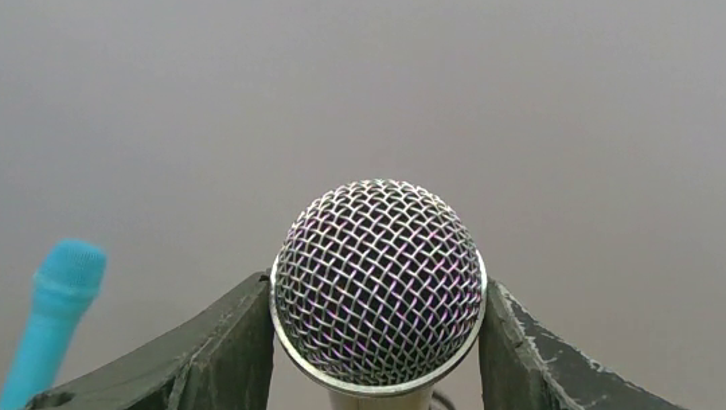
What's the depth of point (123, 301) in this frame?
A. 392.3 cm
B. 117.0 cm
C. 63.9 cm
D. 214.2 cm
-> C.
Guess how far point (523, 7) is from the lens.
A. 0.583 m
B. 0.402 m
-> A.
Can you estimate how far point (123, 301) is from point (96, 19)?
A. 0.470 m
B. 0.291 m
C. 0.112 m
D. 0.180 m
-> B.
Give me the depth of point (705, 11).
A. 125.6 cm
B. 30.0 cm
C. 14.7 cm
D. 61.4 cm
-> D.
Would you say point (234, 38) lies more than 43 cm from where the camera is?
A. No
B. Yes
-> B.
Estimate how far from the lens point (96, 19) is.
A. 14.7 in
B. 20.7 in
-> B.
